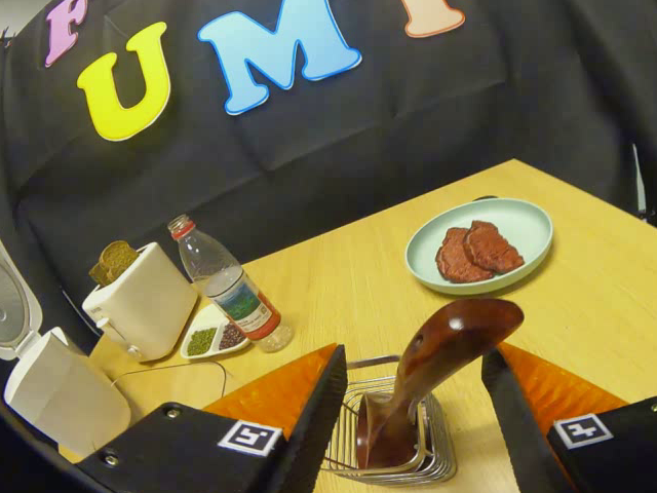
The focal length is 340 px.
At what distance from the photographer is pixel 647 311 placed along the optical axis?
175 mm

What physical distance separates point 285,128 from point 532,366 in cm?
69.2

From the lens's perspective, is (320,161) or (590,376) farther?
(320,161)

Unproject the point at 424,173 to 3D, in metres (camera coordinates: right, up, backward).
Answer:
(0.211, 0.185, -0.695)

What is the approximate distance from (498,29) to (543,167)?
40.3cm

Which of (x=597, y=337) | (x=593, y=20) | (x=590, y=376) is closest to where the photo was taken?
(x=590, y=376)

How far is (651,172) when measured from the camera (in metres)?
0.447

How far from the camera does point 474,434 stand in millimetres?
190

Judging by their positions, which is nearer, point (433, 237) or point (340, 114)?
point (433, 237)

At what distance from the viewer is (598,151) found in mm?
540

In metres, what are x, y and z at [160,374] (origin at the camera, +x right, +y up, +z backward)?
(-0.298, -0.248, -0.467)

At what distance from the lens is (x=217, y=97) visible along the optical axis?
0.657 metres

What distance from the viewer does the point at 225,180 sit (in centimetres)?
73.7

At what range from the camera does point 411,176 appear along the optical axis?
70.1 centimetres

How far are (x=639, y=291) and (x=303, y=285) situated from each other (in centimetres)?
45.4

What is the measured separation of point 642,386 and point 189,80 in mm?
938

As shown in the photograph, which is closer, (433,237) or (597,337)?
(597,337)

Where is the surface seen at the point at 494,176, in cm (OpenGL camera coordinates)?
(31.1, 14.9, -55.5)

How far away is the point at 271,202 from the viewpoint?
75.2 cm

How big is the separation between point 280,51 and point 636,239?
0.754m

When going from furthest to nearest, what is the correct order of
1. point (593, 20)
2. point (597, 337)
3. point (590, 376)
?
point (593, 20)
point (597, 337)
point (590, 376)

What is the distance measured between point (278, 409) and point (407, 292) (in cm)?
31.5

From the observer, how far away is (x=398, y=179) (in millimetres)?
705
